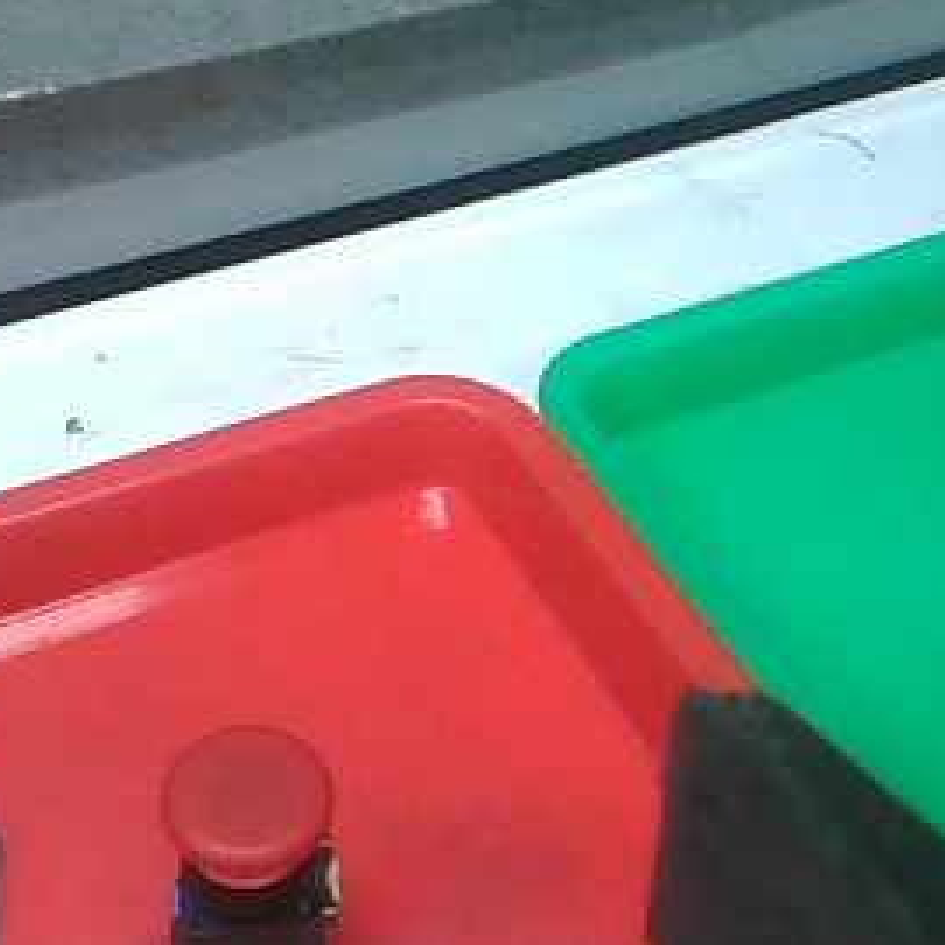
> Let's figure out how wide the red button is. Give it in cm.
3.6 centimeters.
> the red button or the green tray nearer to camera
The red button.
